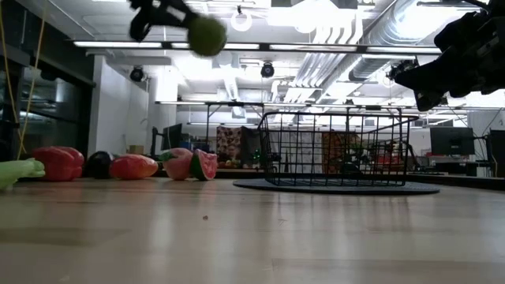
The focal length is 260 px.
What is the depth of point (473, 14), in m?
0.365
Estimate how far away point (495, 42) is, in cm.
30.6
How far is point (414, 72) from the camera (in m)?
0.387
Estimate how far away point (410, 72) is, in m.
0.389
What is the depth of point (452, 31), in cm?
39.3
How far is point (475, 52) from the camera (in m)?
0.350
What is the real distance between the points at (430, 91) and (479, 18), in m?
0.112
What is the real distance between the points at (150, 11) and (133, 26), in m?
0.044
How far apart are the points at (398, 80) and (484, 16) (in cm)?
13.5
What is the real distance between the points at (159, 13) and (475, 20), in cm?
50.3
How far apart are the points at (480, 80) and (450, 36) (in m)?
0.085
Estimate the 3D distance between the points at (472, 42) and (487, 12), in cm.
4.2
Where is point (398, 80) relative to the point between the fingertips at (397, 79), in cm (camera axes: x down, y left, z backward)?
0.2, 0.0, 0.5
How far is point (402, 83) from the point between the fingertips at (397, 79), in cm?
0.9
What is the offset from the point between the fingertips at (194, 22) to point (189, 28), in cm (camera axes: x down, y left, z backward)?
1.0, 1.0, -0.4
